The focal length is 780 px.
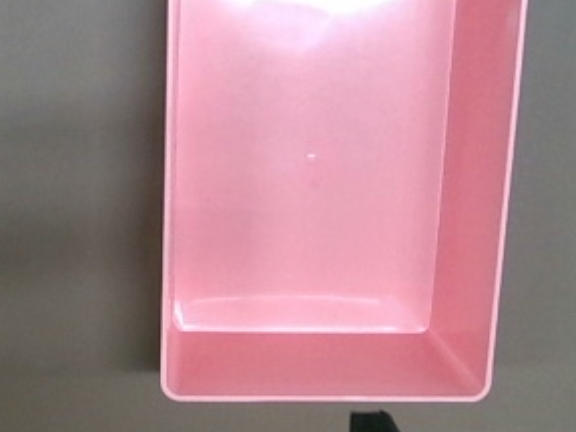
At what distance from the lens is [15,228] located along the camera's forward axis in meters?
0.62

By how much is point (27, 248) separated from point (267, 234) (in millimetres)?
199

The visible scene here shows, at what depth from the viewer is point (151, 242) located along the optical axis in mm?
638

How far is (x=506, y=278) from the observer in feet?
2.28

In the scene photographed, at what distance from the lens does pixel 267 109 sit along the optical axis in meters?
0.62

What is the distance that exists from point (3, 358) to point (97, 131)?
0.21m

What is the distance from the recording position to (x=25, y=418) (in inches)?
26.11

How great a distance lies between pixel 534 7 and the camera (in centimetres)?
63.7

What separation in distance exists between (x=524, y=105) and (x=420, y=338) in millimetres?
211

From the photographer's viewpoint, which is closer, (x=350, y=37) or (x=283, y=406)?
(x=350, y=37)

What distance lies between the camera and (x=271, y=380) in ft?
1.99

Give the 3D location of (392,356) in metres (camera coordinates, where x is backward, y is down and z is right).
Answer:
(-0.655, 0.111, 0.081)

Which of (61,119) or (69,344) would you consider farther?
(69,344)

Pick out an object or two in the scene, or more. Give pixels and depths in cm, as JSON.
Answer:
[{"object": "pink bin", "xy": [490, 159], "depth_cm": 59.2}]

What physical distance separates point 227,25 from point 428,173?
205 millimetres

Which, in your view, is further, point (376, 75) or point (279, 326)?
point (279, 326)

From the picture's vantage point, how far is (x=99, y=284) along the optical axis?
2.103 feet

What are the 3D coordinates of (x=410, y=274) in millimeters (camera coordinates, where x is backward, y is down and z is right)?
(-681, 47, 100)
